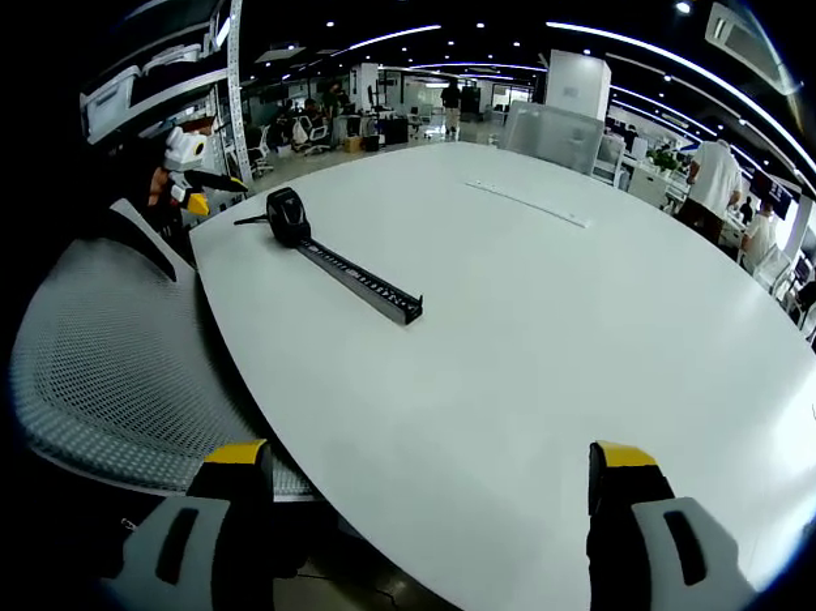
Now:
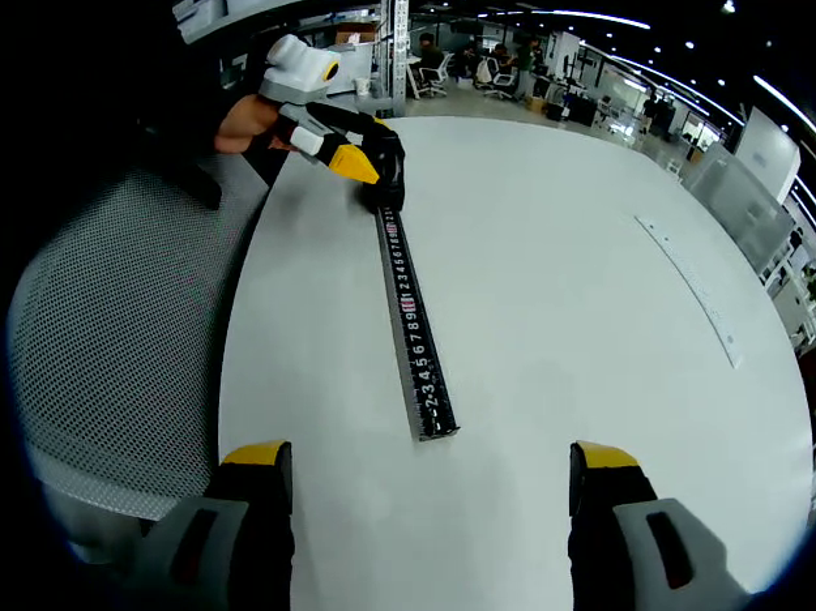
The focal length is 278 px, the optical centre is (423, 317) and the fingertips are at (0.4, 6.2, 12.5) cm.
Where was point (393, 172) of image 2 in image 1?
[299, 213]
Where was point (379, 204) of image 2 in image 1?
[294, 239]
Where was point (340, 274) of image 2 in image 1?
[296, 291]
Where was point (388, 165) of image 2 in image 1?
[295, 208]
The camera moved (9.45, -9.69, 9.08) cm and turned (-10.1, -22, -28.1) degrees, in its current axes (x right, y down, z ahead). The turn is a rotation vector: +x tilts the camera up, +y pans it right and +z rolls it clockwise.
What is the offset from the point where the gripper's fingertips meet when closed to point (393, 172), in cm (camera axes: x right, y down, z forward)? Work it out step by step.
Same point in image 1: (299, 213)
Lens distortion: too large to triangulate
Depth by eye ~ 26.6 cm
Right of the camera ~ -3.2 cm
Down from the camera ~ -15.4 cm
Offset = (right, down, depth) - fingertips = (-3.2, -15.4, 26.6) - (0.4, 6.2, 12.5) = (-3.6, -21.6, 14.1) cm
Between the fingers? no
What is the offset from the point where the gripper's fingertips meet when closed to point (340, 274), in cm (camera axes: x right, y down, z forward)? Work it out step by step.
Same point in image 1: (296, 291)
Lens distortion: small
Corrected for the turn = (296, 291) rotated by (10.1, 22, 28.1) degrees = (441, 215)
Parallax in x = 441 - 340 = 101 px
Pixels from centre = 441 - 423 = 18 px
Depth = (focal length * move right - pixels from centre * move ahead) / parallax = (278 * 9.45 - 18 * 9.08) / 101 = (2627.1 - 163.44) / 101 = 2463.66 / 101 = 24.4 cm
Right of the camera ~ -7.6 cm
Down from the camera ~ -3.9 cm
Offset = (right, down, depth) - fingertips = (-7.6, -3.9, 24.4) - (0.4, 6.2, 12.5) = (-8.0, -10.1, 11.9) cm
Between the fingers? no
